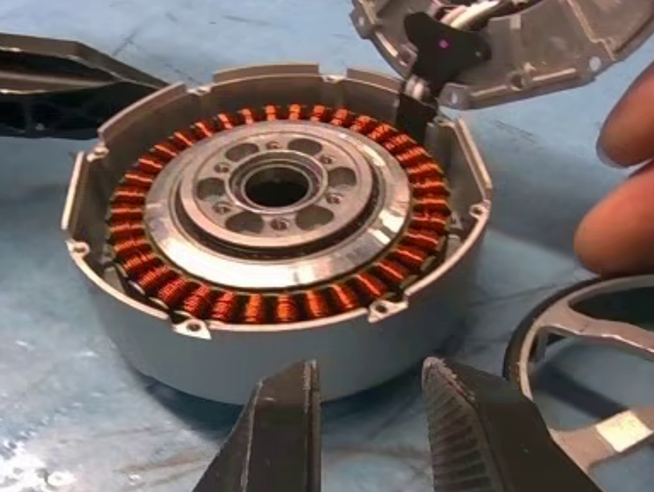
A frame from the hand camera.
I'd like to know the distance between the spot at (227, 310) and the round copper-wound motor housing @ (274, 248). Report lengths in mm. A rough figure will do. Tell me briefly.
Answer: About 17 mm apart.
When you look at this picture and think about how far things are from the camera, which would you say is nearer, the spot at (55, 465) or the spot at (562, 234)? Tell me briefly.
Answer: The spot at (55, 465) is closer.
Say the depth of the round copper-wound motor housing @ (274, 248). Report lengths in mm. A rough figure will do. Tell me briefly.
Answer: Estimated at 139 mm.
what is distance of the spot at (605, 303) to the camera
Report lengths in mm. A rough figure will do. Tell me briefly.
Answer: About 147 mm.
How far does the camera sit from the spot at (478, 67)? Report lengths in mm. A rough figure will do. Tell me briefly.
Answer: Roughly 160 mm.
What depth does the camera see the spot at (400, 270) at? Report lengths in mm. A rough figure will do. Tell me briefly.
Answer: Somewhere near 139 mm.
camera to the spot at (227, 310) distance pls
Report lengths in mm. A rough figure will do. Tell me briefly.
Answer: Depth: 131 mm.
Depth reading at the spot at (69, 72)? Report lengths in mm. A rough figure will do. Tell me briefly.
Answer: 180 mm or so.
